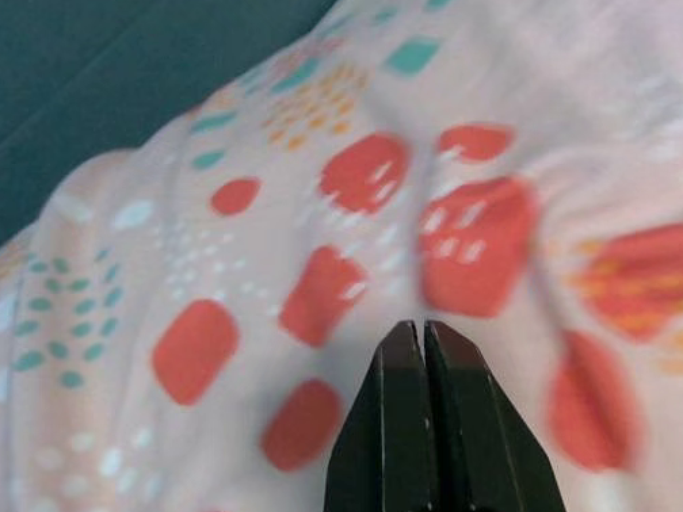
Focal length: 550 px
Estimate the camera's range to the spot at column 77, row 180. (in inches) A rough figure will do. Spell it out.
Answer:
eleven inches
Estimate the camera's range to the spot at column 678, row 360. (in inches) A rough figure will do. Spell it out.
Answer:
five inches
Estimate the camera's range to the spot at column 94, row 260. (in inches) A rough figure will do. Spell it out.
Answer:
eight inches
Estimate the camera's range to the spot at column 152, row 14. (in inches) A rough figure will do. Spell it out.
Answer:
seventeen inches
Estimate the camera's range to the spot at column 170, row 161. (in inches) A rough figure will do. Spell it out.
Answer:
ten inches
Estimate the camera's range to the spot at column 567, row 165. (in inches) A rough figure will do. Spell it out.
Answer:
six inches
I want to know how far the spot at column 553, row 500 is from the spot at column 77, row 180. (in inches) A rough figure will do. Spell it out.
Answer:
ten inches
